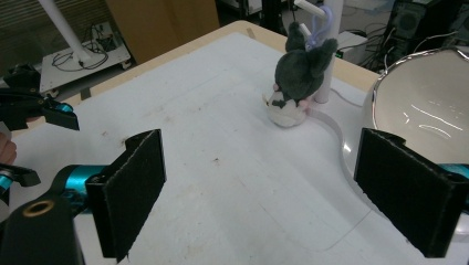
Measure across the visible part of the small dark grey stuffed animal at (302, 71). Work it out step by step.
True span ≈ 5.7 cm
Edge pixels: (279, 61), (322, 80)
Span in the image = sqrt((322 - 279)^2 + (80 - 61)^2) = 47 px
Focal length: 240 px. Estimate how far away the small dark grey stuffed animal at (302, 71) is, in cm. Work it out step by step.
Depth = focal length * true span / span in the image = 240 * 5.7 / 47 = 29.1 cm
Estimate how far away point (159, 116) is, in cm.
40.3
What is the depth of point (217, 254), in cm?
23.7
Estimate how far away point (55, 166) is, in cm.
36.2
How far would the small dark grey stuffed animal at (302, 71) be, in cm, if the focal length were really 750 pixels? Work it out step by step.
Depth = focal length * true span / span in the image = 750 * 5.7 / 47 = 91.0 cm
